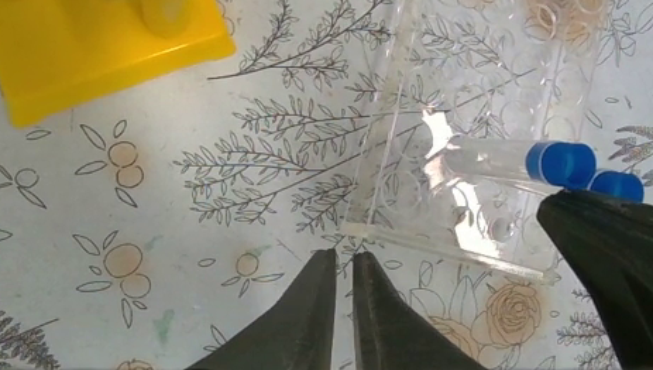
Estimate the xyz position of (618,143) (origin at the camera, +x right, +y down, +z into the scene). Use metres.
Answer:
(0.133, -0.019, 0.270)

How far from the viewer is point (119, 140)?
21.4 centimetres

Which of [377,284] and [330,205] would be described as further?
[330,205]

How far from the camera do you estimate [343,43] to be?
23.7 cm

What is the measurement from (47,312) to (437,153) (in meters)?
0.15

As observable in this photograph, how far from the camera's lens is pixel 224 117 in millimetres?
224

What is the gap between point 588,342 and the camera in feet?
0.86

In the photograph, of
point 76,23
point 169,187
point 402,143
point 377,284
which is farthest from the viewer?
point 402,143

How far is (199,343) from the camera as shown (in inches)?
8.63

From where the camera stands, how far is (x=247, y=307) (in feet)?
0.73

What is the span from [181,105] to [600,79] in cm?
18.3

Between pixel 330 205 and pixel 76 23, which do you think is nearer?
pixel 76 23

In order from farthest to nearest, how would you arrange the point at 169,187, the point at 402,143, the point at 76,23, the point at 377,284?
the point at 402,143 > the point at 169,187 > the point at 76,23 > the point at 377,284

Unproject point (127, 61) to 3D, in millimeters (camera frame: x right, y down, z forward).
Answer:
(-65, -40, 202)

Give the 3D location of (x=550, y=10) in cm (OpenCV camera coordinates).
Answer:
(9.9, -7.6, 26.1)

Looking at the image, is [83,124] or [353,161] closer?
[83,124]

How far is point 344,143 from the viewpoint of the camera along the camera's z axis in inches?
9.29

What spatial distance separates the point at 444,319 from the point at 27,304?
0.15m

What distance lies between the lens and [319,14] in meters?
0.23

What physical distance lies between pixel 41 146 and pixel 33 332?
0.06 metres

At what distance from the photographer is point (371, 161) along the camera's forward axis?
238 millimetres

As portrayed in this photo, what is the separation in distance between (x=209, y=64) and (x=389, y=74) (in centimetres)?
7.0

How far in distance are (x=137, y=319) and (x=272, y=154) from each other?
76 mm
